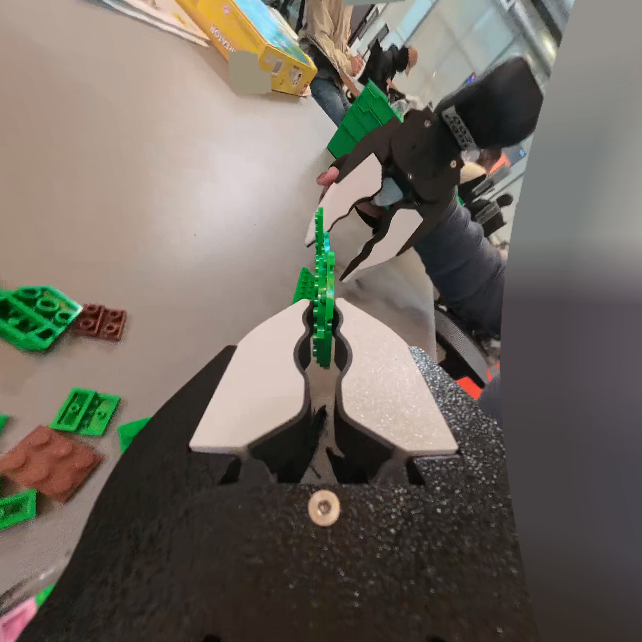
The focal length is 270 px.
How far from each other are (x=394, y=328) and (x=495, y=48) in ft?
24.66

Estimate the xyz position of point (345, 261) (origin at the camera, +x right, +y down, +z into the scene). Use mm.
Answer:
(31, -76, 346)

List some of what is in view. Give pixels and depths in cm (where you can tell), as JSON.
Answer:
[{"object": "green plate assembly", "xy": [323, 278], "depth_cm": 12.9}, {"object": "yellow box", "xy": [264, 45]}, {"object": "grey table", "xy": [156, 208], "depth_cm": 18.5}]

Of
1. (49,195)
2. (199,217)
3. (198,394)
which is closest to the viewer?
(198,394)

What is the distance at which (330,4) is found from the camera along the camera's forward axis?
1.49m

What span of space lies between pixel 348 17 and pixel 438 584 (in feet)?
8.03

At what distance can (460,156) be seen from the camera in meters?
0.24

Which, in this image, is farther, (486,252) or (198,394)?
(486,252)

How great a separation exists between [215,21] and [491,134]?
1.533 feet

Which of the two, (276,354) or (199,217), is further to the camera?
(199,217)

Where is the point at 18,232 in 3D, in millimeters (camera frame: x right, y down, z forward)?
(-141, -41, 125)

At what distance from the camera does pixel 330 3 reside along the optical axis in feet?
4.90

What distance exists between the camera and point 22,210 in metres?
0.13

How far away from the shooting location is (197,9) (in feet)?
1.29

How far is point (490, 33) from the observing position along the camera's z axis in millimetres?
4894

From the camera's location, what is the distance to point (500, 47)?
16.232ft

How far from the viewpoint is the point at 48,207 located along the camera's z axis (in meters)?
0.14

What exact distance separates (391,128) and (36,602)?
31.6 centimetres
